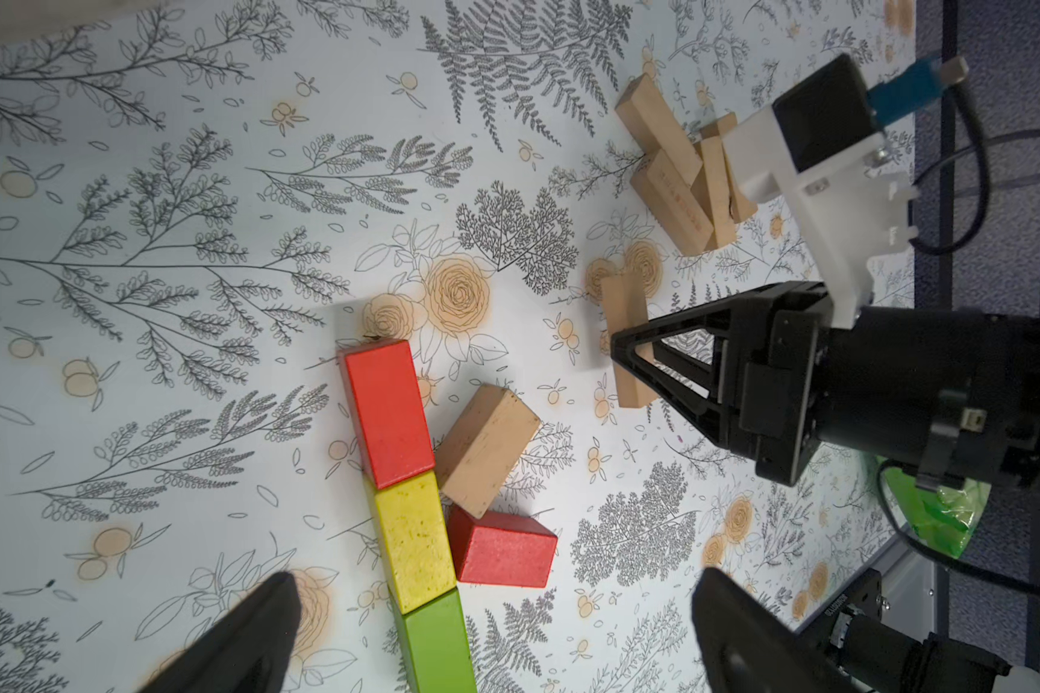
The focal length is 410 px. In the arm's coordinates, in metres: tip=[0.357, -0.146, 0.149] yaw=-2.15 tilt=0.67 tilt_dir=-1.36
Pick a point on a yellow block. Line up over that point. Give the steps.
Yellow block: pixel (405, 505)
Where the gripper would land: (380, 476)
Gap right in the image ≈ 0.011 m
Gap up in the image ≈ -0.015 m
Image right, in the arm's axes = (cos(yaw), sin(yaw)) = (cos(-2.15), sin(-2.15)) = (-0.547, -0.837)
Image up, in the arm's axes = (-sin(yaw), cos(yaw)) = (0.837, -0.547)
Move = gap right × image right + gap up × image up = 0.011 × (-0.547, -0.837) + (-0.015) × (0.837, -0.547) = (-0.019, -0.001) m
Goal = tip + move = (0.357, -0.146) + (-0.019, -0.001) = (0.338, -0.147) m
Length of the move = √((-0.019)² + (-0.001)²) = 0.019 m
Lined up before moving (within 0.02 m)? 0.019 < 0.02, so yes
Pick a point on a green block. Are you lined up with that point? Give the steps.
Green block: pixel (433, 634)
Where the gripper would land: (380, 476)
Gap right in the image ≈ 0.026 m
Gap up in the image ≈ -0.078 m
Image right, in the arm's axes = (cos(yaw), sin(yaw)) = (cos(-2.15), sin(-2.15)) = (-0.547, -0.837)
Image up, in the arm's axes = (-sin(yaw), cos(yaw)) = (0.837, -0.547)
Move = gap right × image right + gap up × image up = 0.026 × (-0.547, -0.837) + (-0.078) × (0.837, -0.547) = (-0.080, 0.021) m
Goal = tip + move = (0.357, -0.146) + (-0.080, 0.021) = (0.277, -0.125) m
Length of the move = √((-0.080)² + 0.021²) = 0.083 m
Lined up (within 0.02 m)? 0.083 ≥ 0.02, so no
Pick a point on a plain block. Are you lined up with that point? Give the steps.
Plain block: pixel (493, 430)
Where the gripper would land: (380, 476)
Gap right in the image ≈ 0.058 m
Gap up in the image ≈ 0.014 m
Image right, in the arm's axes = (cos(yaw), sin(yaw)) = (cos(-2.15), sin(-2.15)) = (-0.547, -0.837)
Image up, in the arm's axes = (-sin(yaw), cos(yaw)) = (0.837, -0.547)
Move = gap right × image right + gap up × image up = 0.058 × (-0.547, -0.837) + 0.014 × (0.837, -0.547) = (-0.020, -0.056) m
Goal = tip + move = (0.357, -0.146) + (-0.020, -0.056) = (0.337, -0.202) m
Length of the move = √((-0.020)² + (-0.056)²) = 0.059 m
Lined up (within 0.02 m)? 0.059 ≥ 0.02, so no
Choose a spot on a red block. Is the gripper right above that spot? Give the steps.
Red block: pixel (377, 370)
Where the gripper would land: (380, 476)
Gap right in the image ≈ -0.002 m
Gap up in the image ≈ 0.045 m
Image right, in the arm's axes = (cos(yaw), sin(yaw)) = (cos(-2.15), sin(-2.15)) = (-0.547, -0.837)
Image up, in the arm's axes = (-sin(yaw), cos(yaw)) = (0.837, -0.547)
Move = gap right × image right + gap up × image up = -0.002 × (-0.547, -0.837) + 0.045 × (0.837, -0.547) = (0.039, -0.023) m
Goal = tip + move = (0.357, -0.146) + (0.039, -0.023) = (0.396, -0.169) m
Length of the move = √(0.039² + (-0.023)²) = 0.045 m
Lined up (within 0.02 m)? 0.045 ≥ 0.02, so no
